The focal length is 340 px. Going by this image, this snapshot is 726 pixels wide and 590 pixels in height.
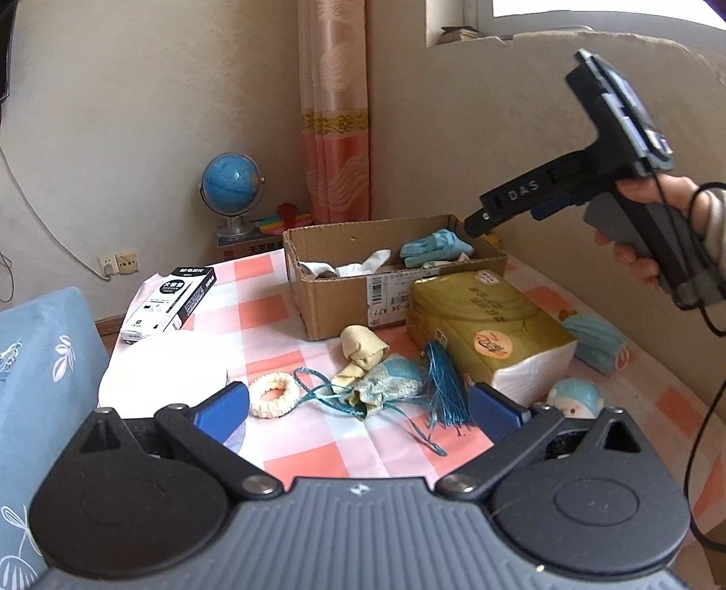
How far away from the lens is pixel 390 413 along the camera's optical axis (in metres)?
0.26

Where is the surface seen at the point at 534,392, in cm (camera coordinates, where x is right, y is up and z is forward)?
(14.3, -7.1, 24.3)

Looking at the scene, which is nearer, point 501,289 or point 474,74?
point 501,289

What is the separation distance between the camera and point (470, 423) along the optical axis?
24.2cm

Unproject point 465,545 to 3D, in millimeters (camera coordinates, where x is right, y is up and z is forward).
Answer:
(17, -39, 43)

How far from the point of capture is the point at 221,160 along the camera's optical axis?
96.5cm

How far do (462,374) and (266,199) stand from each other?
1.18m

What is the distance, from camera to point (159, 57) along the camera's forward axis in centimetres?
78.6

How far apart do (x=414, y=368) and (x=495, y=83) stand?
0.47 meters

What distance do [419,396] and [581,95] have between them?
0.25m

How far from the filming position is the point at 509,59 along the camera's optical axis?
0.38 metres

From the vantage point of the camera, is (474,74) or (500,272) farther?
(474,74)

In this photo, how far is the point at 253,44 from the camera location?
2.963ft

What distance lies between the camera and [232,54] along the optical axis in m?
0.90

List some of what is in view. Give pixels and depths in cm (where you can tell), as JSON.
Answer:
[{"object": "tasselled pouch", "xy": [390, 381], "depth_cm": 25.8}, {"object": "cream hair tie", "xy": [272, 399]}, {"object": "checked tablecloth", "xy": [272, 313], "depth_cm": 37.8}]

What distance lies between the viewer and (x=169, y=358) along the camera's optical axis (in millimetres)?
214

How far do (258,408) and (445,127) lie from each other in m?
0.59
